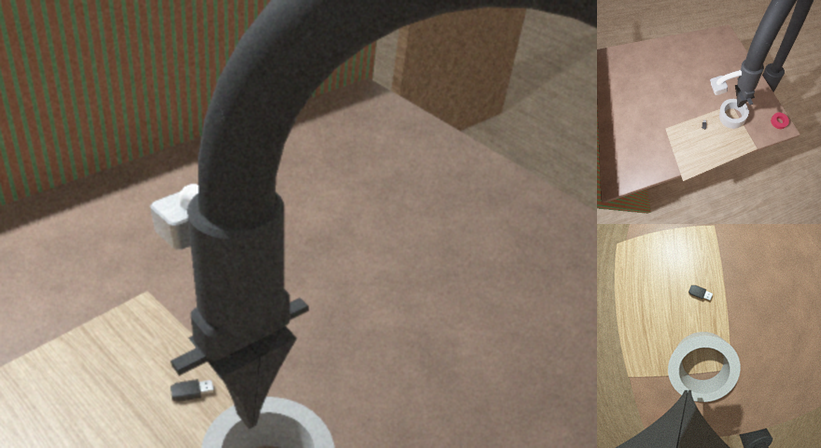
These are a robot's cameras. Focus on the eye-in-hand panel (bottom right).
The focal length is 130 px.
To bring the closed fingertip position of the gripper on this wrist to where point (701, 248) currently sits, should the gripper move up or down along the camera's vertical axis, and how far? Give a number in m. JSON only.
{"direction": "up", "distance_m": 0.224}

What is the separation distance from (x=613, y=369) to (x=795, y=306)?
1.163 meters

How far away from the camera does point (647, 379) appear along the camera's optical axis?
0.233 meters

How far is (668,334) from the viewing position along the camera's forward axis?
0.222 meters

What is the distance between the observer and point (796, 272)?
0.231 m

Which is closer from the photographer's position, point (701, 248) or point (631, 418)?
point (701, 248)

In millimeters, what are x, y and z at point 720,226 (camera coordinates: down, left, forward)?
(-220, -28, 203)

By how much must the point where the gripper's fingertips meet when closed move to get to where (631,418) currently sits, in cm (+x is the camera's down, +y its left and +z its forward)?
(70.9, 68.8, 78.3)

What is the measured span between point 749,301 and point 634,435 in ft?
5.127

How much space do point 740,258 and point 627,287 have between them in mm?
219

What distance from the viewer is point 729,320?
23.2 centimetres

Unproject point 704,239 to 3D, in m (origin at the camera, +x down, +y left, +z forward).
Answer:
(-0.181, 0.005, 0.202)

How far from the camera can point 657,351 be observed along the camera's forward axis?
0.225m

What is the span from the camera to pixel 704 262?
0.689ft

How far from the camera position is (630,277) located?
7.83 inches

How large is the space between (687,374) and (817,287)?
37.4cm

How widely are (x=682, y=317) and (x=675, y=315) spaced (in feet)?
0.041

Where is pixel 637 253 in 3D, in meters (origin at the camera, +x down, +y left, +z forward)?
(-0.159, 0.134, 0.193)

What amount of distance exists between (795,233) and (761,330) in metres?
0.282

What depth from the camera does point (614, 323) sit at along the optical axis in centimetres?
78.6

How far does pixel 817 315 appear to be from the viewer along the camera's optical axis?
0.827 ft
